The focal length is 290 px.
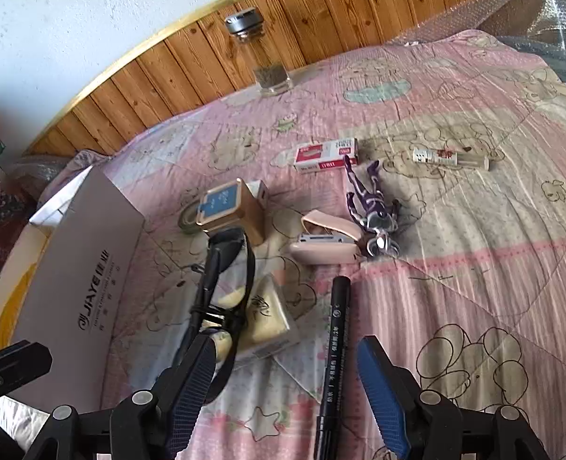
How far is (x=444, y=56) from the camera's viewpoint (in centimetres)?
43.0

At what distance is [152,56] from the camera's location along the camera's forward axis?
0.568 meters

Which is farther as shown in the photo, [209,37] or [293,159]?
[209,37]

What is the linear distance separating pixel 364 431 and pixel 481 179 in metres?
0.242

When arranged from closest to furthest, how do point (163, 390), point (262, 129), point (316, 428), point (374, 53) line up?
point (163, 390), point (316, 428), point (262, 129), point (374, 53)

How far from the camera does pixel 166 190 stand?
441mm

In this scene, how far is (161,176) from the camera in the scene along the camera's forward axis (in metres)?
0.488

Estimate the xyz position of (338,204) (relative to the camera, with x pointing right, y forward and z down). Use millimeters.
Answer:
(53, 275, -25)

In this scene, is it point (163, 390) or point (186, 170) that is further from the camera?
point (186, 170)

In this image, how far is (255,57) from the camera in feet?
1.593

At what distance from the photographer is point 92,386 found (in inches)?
8.81

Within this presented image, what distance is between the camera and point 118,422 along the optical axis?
5.5cm

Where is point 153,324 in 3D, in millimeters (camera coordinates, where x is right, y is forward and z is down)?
(-134, 266, 94)

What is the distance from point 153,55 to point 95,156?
388mm

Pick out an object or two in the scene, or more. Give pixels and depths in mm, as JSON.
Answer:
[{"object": "black marker", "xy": [333, 370], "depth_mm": 167}, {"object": "small vial", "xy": [451, 158], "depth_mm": 249}]

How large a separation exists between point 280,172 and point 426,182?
0.552 ft

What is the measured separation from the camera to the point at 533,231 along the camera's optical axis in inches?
6.91

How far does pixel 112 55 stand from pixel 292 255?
0.721 m
